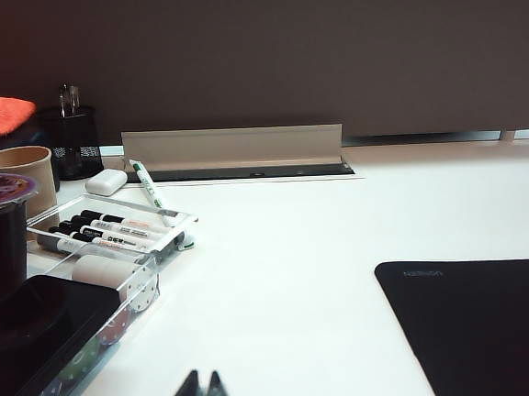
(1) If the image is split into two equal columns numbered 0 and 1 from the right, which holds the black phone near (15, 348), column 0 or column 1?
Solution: Column 1
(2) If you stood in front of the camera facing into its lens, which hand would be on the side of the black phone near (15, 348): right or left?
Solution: Right
